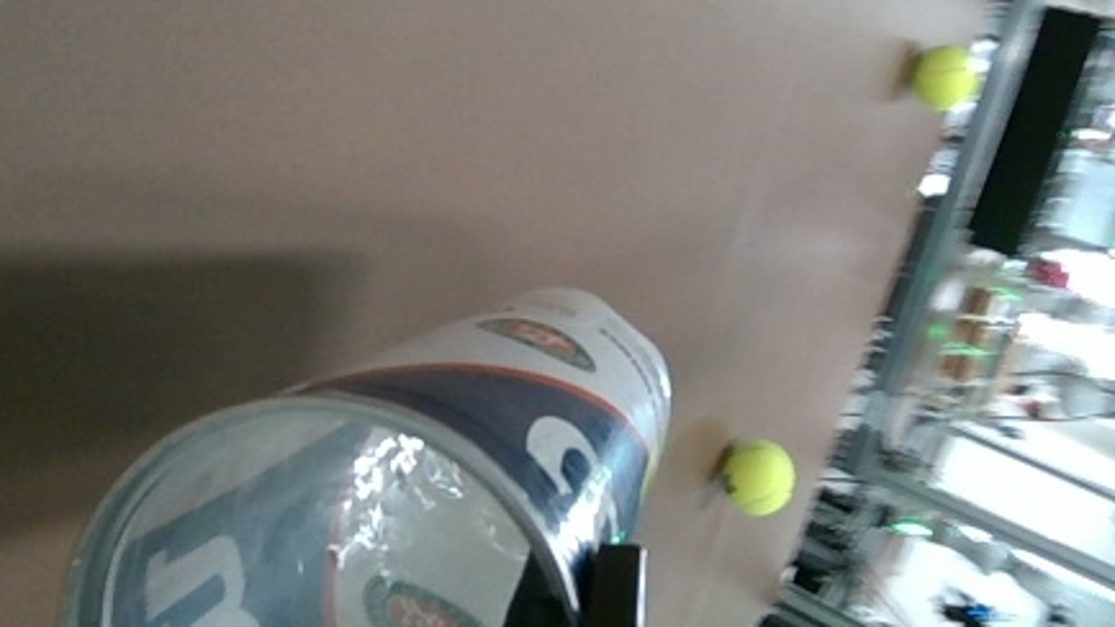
To grasp the ball at (754, 471), what opening width is needed?
[A] 13 centimeters
[B] 7 centimeters
Answer: B
How far does the ball at (754, 471) sit from the can at (342, 522)?
[A] 73 centimeters
[B] 142 centimeters
[C] 276 centimeters
[D] 534 centimeters
Answer: A
closer one? the can at (342, 522) / the ball at (754, 471)
[A] the can
[B] the ball
Answer: A
